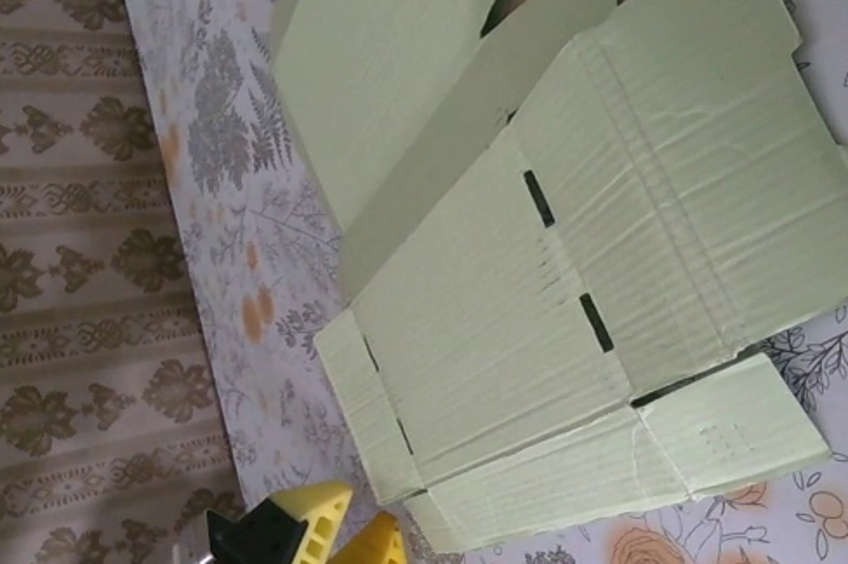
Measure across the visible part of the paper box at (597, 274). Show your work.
Physical size ≈ 13.9 cm
Edges: (527, 96), (687, 499)
Size in pixels = √((687 − 527)² + (499 − 96)²) = 434 px
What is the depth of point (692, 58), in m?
0.184
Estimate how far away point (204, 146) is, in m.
0.546
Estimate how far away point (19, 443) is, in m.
0.637
